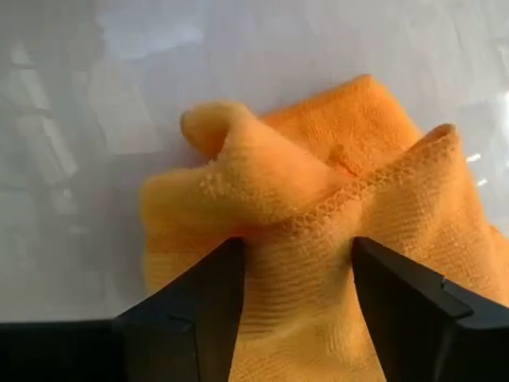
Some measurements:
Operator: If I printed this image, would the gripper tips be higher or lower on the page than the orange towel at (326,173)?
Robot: lower
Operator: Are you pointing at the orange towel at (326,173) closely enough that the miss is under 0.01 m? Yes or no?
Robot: no
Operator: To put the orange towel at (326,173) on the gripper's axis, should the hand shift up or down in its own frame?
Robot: up
